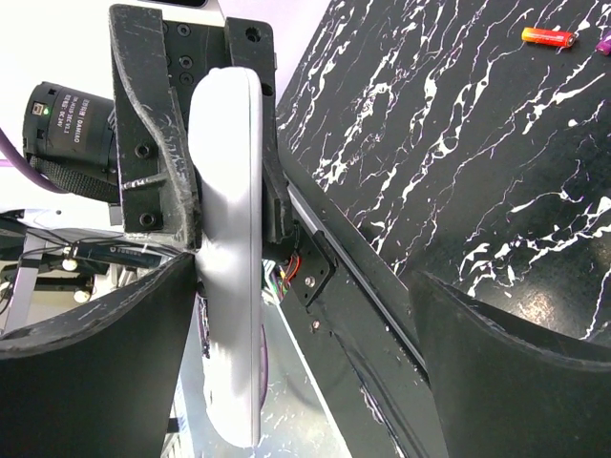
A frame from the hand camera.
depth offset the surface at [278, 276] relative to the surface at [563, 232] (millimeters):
281
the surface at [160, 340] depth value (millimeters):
109
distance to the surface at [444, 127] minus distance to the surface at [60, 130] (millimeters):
163
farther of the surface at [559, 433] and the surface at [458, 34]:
surface at [458, 34]
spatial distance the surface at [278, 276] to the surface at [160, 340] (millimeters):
449
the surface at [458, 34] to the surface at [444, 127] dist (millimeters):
104
